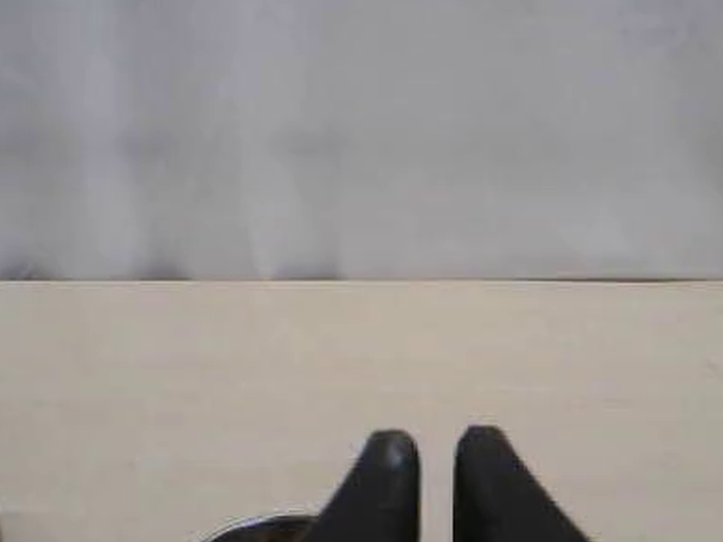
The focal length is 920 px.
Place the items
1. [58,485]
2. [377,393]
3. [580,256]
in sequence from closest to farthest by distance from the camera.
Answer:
1. [58,485]
2. [377,393]
3. [580,256]

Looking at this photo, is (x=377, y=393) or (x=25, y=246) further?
(x=25, y=246)

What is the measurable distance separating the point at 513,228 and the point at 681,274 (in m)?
0.14

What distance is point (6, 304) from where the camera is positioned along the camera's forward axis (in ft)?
2.35

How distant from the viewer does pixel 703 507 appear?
456 mm

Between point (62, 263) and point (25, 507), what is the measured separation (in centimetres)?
31.0

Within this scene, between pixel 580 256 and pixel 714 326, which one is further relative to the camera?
pixel 580 256

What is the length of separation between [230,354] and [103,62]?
234 mm

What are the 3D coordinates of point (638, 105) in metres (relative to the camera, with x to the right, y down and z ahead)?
(0.201, -0.120, 0.661)

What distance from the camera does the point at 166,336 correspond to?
0.66 meters

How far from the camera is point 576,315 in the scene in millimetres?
664

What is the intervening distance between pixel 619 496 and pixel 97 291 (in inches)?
17.41

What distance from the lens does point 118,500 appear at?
48.4 centimetres

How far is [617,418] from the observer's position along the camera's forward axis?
0.54 metres

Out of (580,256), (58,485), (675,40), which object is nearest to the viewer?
(58,485)

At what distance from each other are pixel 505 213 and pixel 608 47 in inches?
5.64

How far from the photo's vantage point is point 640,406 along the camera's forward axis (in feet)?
1.79

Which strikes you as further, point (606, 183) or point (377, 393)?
point (606, 183)

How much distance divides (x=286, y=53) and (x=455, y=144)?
14.0 cm

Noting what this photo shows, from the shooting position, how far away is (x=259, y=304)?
700 millimetres

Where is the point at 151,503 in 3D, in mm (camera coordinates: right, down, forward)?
(-108, 120, 479)

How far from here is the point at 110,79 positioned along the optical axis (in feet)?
2.24

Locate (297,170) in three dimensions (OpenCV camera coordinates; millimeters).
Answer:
(-49, -77, 704)
